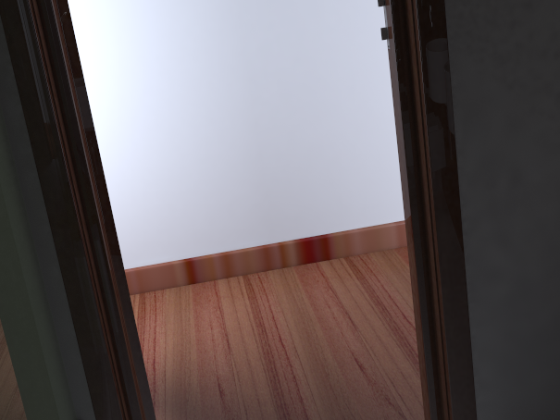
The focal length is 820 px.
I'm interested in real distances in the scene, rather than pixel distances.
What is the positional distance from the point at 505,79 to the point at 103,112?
1874 millimetres

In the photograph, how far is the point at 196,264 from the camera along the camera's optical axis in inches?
133

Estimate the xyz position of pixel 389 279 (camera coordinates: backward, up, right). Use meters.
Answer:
(-3.15, -0.27, 0.42)

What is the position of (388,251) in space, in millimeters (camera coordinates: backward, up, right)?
(-3462, -174, 455)

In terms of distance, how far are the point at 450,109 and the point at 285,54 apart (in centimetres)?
159

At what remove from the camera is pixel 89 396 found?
1.79 meters

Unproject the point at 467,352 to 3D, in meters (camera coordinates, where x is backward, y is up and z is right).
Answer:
(-1.89, -0.33, 0.43)

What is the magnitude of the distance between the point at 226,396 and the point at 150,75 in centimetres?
136

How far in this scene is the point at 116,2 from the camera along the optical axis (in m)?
3.10

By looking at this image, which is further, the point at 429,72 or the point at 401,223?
the point at 401,223

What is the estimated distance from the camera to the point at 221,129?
3.28 metres

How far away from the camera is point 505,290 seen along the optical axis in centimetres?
186

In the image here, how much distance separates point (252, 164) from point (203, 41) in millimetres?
523

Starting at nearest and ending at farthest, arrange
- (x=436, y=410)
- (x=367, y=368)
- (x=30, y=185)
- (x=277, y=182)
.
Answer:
(x=30, y=185)
(x=436, y=410)
(x=367, y=368)
(x=277, y=182)

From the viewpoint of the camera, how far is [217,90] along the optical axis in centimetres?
324

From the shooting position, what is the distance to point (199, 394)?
247cm

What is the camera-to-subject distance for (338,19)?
10.6 ft

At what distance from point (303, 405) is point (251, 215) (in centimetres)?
120

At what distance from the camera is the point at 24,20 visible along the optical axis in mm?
1574

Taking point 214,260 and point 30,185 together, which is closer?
point 30,185

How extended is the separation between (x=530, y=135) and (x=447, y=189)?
0.21 metres

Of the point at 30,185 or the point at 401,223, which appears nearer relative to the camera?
the point at 30,185

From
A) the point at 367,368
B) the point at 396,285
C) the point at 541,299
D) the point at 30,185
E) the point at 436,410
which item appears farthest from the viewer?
the point at 396,285
